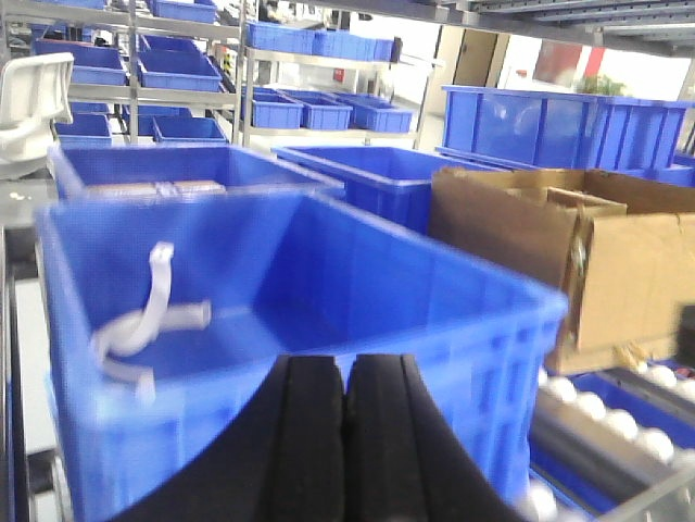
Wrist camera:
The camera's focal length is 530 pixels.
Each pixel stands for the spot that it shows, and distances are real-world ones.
[INFO] line length the spot at column 481, row 198 to the spot at column 262, row 486: 27.4 inches
[INFO] the spot at column 262, row 486 camera distance: 2.9 inches
[INFO] farther one between the spot at column 316, row 263 and the spot at column 362, row 445: The spot at column 316, row 263
[INFO] the spot at column 608, row 232 depth (from camera): 23.0 inches
[INFO] the spot at column 356, row 301 distance from viewpoint: 24.4 inches
